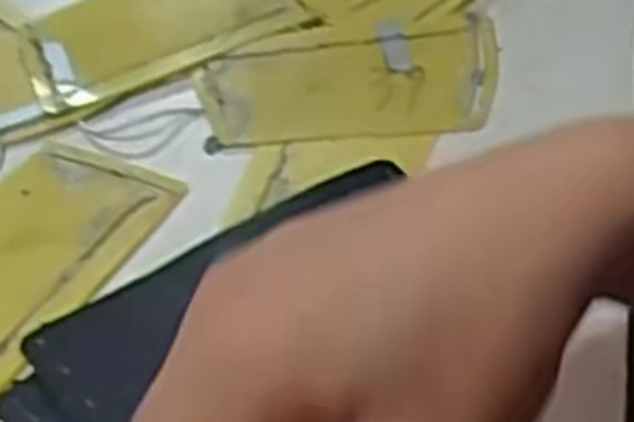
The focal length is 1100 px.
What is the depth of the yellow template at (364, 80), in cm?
42.2
